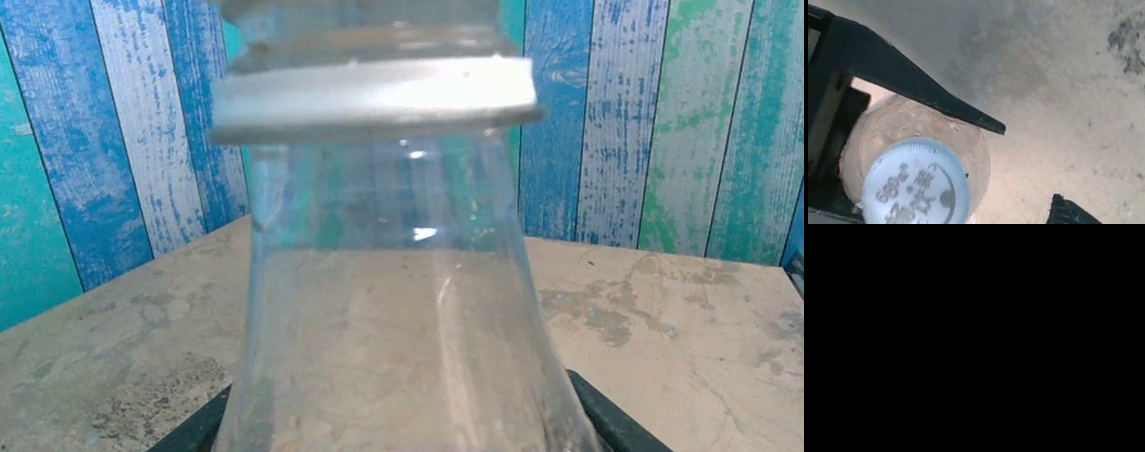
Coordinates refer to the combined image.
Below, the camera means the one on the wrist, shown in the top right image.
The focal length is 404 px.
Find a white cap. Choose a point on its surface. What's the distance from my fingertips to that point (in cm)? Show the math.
Where the fingertips would meet: at (923, 222), depth ≈ 9.6 cm
White cap: at (915, 193), depth ≈ 10.6 cm
Forward = object depth - fingertip depth = 10.6 - 9.6 = 1.0 cm
Right of the fingertips ≈ -0.2 cm
Down from the fingertips ≈ -0.4 cm
Total distance = √(forward² + right² + down²) = √(1.0² + (-0.2)² + (-0.4)²) = 1.1 cm
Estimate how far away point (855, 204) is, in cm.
18.2
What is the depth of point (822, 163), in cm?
19.8
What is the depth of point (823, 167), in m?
0.199
